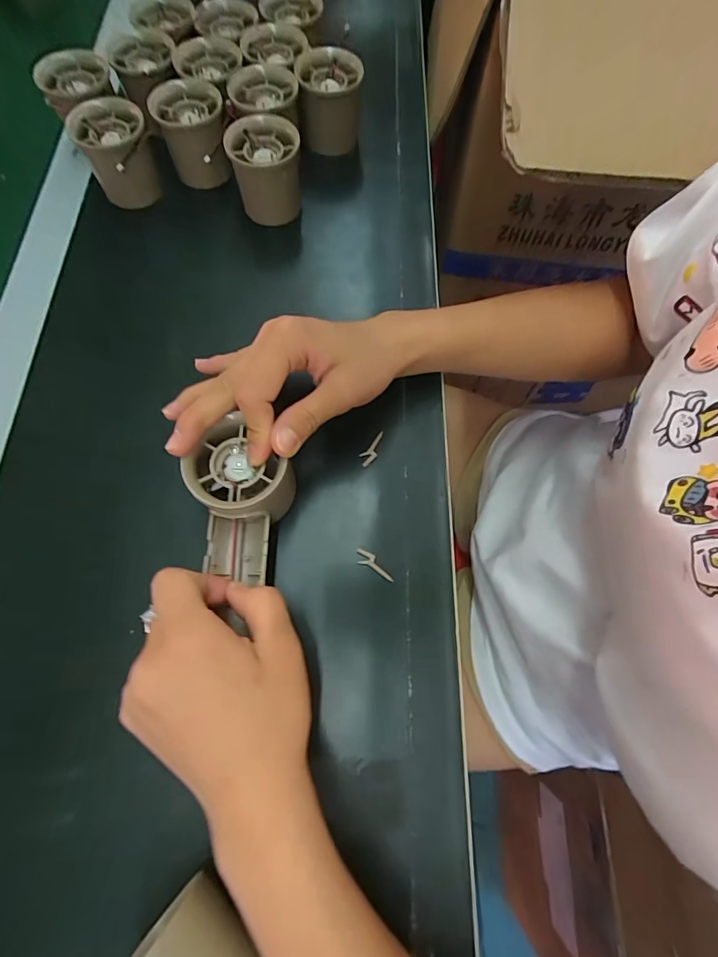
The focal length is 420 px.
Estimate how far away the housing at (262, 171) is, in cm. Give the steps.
Edge pixels: (262, 114), (262, 226)
Real size ≈ 9.2 cm
Size in pixels = 226 − 114 = 112 px
Depth = focal length × real size / size in pixels = 420 × 9.2 / 112 = 34.5 cm
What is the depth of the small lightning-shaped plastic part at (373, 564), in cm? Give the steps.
Edge pixels: (357, 555), (392, 577)
Real size ≈ 2.6 cm
Size in pixels = √((392 − 357)² + (577 − 555)²) = 41 px
Depth = focal length × real size / size in pixels = 420 × 2.6 / 41 = 26.6 cm
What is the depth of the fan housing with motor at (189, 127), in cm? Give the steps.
Edge pixels: (170, 80), (220, 186)
Real size ≈ 9.8 cm
Size in pixels = √((220 − 170)² + (186 − 80)²) = 117 px
Depth = focal length × real size / size in pixels = 420 × 9.8 / 117 = 35.2 cm
